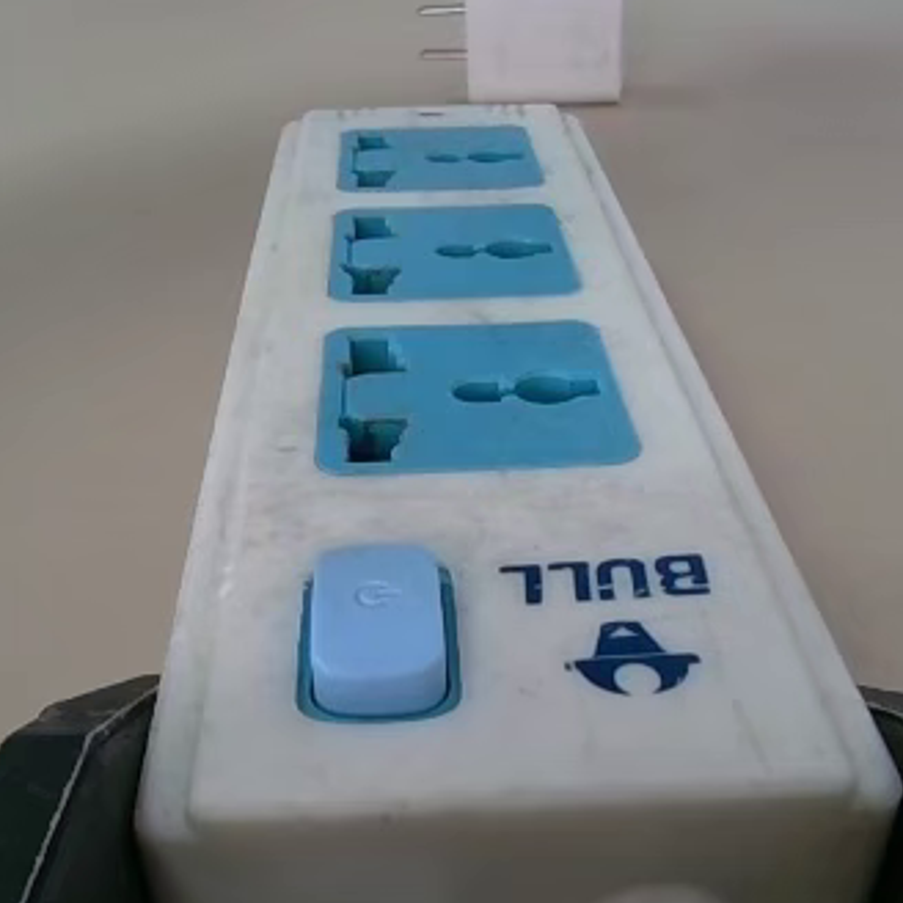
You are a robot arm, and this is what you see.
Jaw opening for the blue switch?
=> 1.2 centimeters.
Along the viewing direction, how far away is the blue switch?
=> 8.3 centimeters.
